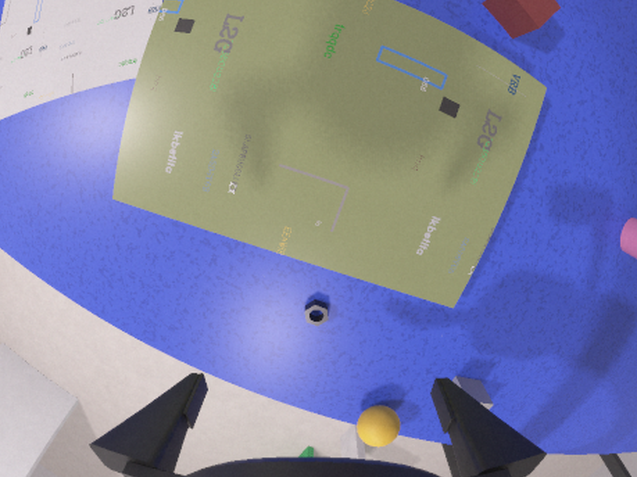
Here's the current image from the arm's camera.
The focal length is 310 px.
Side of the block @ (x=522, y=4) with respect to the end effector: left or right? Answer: right
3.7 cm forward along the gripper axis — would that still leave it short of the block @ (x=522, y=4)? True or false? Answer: true
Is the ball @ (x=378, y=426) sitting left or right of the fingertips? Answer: right
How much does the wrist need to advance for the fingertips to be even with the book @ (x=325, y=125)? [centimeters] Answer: approximately 8.5 cm
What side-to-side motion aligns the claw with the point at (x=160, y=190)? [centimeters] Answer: 9.8 cm left
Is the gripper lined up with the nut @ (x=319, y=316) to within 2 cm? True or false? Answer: false
